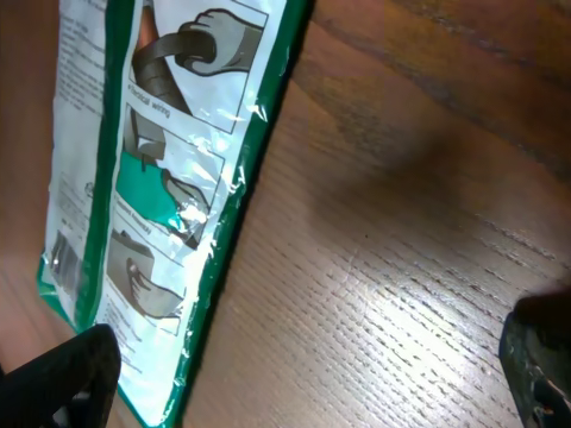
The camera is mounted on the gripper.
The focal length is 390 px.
Operator: Which is further into the scene, the surface at (499, 55) or the packet located at (154, 178)?
Robot: the packet located at (154, 178)
Operator: camera to the surface at (75, 186) distance pls
Give it in mm.
Robot: 201 mm
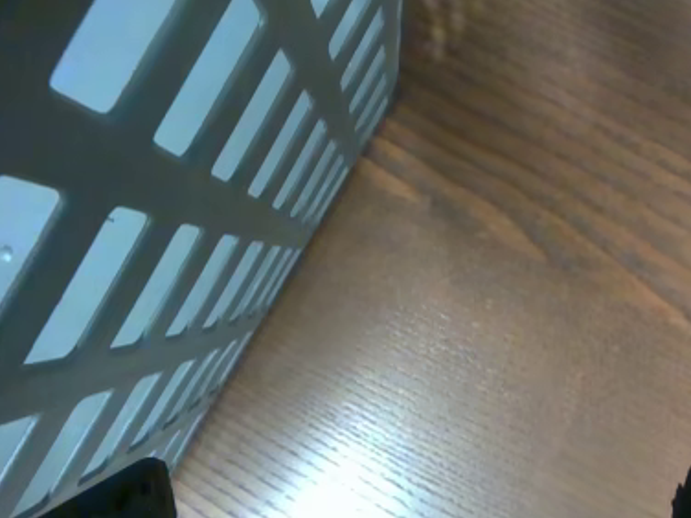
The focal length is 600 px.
Operator: Which is further into the scene, the basket located at (103, 191) or the surface at (557, 160)?
Robot: the surface at (557, 160)
Operator: camera to the surface at (467, 114) distance pls
Give it in mm.
Robot: 275 mm
